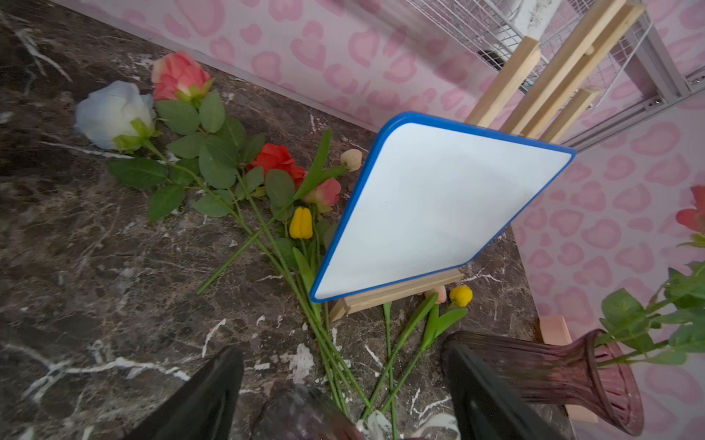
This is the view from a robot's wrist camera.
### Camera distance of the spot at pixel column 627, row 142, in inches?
23.8 inches

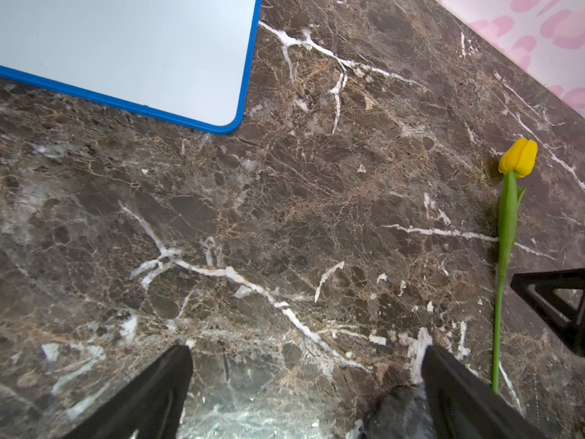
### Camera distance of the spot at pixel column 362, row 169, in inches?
9.6 inches

